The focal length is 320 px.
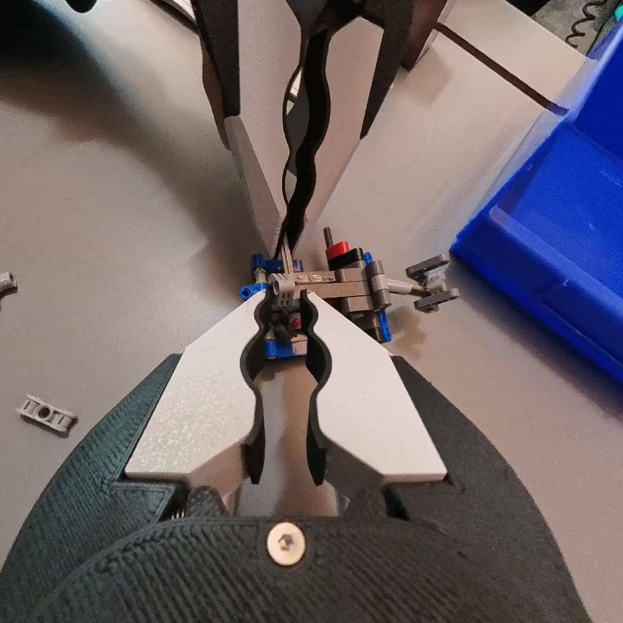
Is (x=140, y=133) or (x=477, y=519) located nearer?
(x=477, y=519)

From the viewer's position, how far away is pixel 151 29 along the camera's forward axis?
25.8 centimetres

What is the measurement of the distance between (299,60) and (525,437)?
0.237 metres

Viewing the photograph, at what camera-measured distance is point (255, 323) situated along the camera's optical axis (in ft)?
0.350

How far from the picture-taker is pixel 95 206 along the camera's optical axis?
18.5 cm

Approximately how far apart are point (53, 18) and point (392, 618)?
385mm

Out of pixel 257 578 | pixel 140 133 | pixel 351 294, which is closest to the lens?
pixel 257 578

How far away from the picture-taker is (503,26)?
0.437 m

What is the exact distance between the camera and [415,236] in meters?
0.250

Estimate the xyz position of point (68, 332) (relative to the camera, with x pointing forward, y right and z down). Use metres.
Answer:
(0.153, -0.126, 0.011)

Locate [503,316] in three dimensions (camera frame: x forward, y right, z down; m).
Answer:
(0.243, 0.137, 0.004)

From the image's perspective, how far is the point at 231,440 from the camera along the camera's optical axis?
67 mm

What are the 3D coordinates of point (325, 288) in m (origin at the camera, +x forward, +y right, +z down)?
(0.168, 0.006, -0.012)

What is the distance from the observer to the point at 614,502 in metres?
0.207

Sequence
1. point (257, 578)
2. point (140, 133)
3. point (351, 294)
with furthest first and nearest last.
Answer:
point (140, 133)
point (351, 294)
point (257, 578)

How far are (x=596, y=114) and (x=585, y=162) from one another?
52 millimetres

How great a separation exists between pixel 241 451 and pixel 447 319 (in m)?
0.194

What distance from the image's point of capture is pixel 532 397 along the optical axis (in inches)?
8.71

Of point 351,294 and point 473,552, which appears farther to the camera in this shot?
point 351,294

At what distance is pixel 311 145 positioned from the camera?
0.146 meters

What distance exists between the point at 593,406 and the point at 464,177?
202 millimetres

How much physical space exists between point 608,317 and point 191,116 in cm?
30.2
